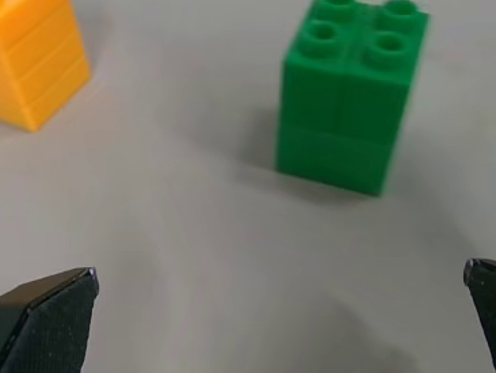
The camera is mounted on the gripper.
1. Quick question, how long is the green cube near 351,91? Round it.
roughly 5 cm
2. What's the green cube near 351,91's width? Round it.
roughly 3 cm
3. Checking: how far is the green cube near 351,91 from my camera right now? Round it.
roughly 13 cm
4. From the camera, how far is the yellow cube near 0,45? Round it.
roughly 15 cm
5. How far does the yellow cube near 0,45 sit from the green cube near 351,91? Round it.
roughly 10 cm
